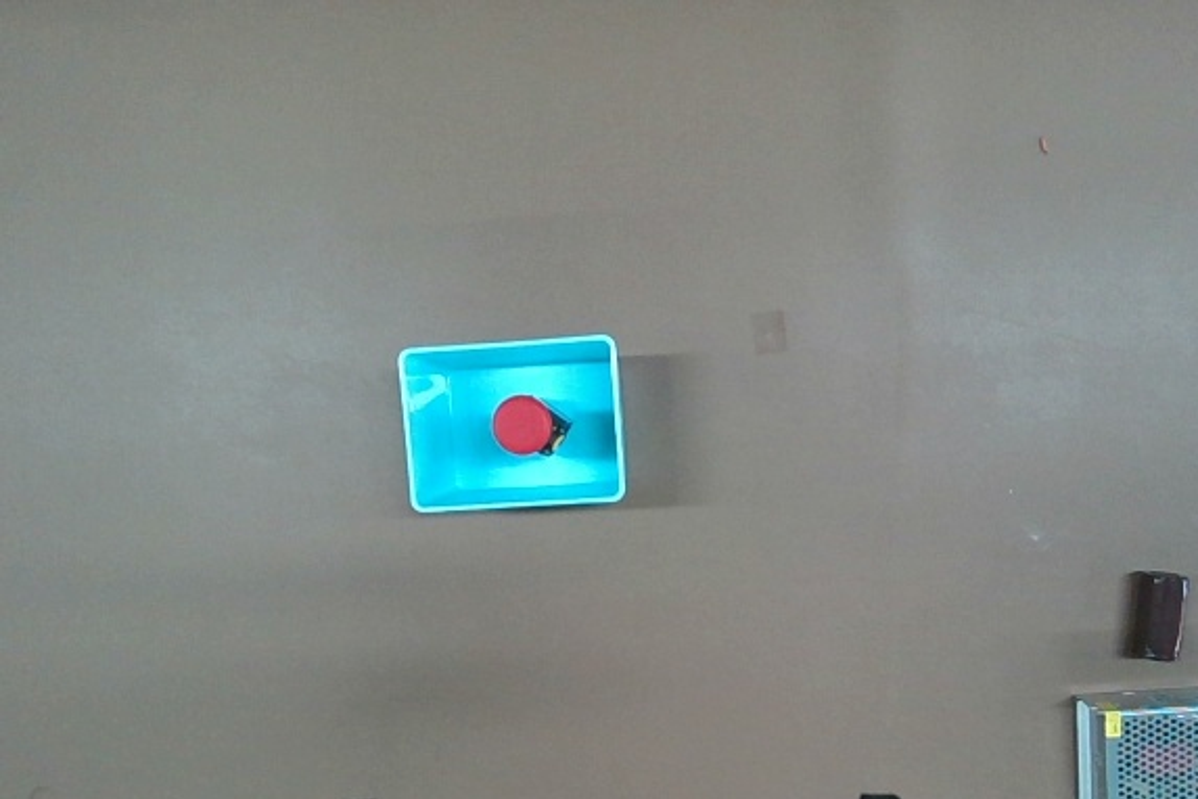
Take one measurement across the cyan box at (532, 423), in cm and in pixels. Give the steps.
Physical span ≈ 15.2 cm
Edge pixels: (407, 433), (622, 417)
Span in the image = sqrt((622 - 407)^2 + (433 - 417)^2) = 216 px
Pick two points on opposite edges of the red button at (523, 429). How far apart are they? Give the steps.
Physical span ≈ 3.9 cm
Edge pixels: (506, 451), (544, 404)
Span in the image = sqrt((544 - 506)^2 + (451 - 404)^2) = 60 px
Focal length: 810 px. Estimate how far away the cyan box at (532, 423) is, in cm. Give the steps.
Depth = focal length * physical span / span in the image = 810 * 15.2 / 216 = 57.0 cm
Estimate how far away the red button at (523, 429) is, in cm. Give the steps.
Depth = focal length * physical span / span in the image = 810 * 3.9 / 60 = 52.6 cm
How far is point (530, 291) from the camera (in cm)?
59.2
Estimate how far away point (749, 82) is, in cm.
56.9
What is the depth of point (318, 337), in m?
0.60
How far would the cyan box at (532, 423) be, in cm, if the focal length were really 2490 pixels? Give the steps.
Depth = focal length * physical span / span in the image = 2490 * 15.2 / 216 = 175.2 cm
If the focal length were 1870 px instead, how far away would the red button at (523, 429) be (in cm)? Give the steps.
Depth = focal length * physical span / span in the image = 1870 * 3.9 / 60 = 121.5 cm
